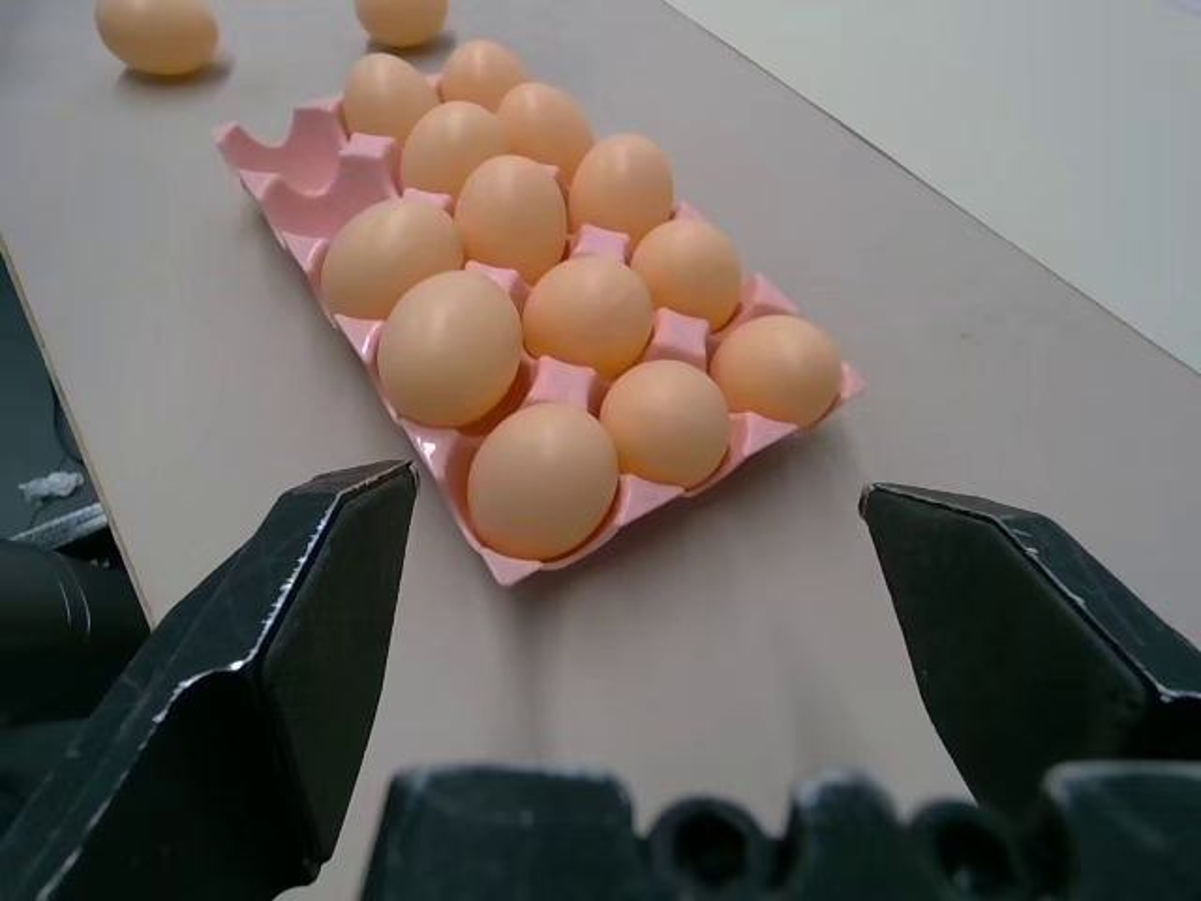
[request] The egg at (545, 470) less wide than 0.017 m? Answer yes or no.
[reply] No
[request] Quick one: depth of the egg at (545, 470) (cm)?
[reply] 19.4 cm, roughly.
